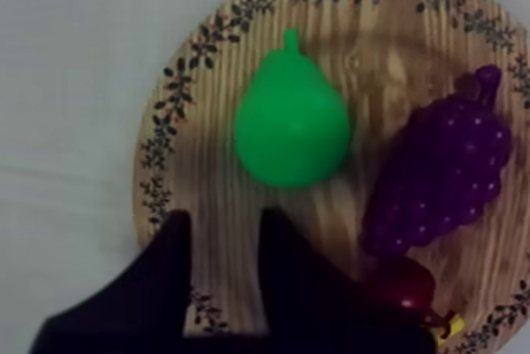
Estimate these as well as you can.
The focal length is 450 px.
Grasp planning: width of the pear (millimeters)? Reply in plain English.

Around 69 mm, I'd say.

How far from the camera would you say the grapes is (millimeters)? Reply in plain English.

That's 234 mm.

